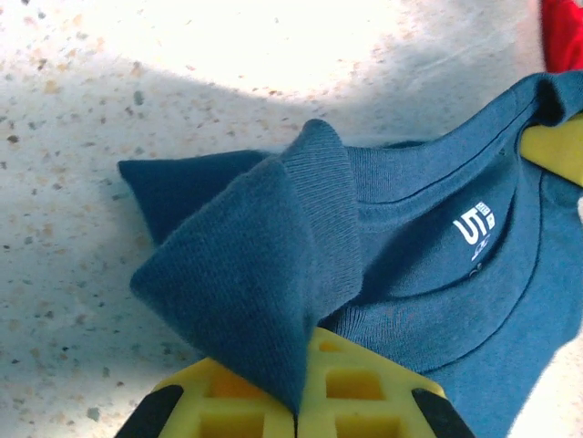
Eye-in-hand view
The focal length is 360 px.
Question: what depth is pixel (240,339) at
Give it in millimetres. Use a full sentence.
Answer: Pixel (240,339) sits 60 millimetres from the camera.

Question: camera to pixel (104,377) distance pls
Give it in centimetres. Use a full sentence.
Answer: Seen from the camera, pixel (104,377) lies at a depth of 10.9 centimetres.

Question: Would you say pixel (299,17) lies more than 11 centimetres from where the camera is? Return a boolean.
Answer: true

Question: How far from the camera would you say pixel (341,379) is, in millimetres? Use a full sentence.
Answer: From where the picture was taken, pixel (341,379) is about 70 millimetres away.

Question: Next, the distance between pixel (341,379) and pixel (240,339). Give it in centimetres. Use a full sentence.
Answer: As the crow flies, pixel (341,379) to pixel (240,339) is 2.4 centimetres.

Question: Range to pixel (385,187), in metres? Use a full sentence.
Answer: The distance from the camera to pixel (385,187) is 0.117 metres.

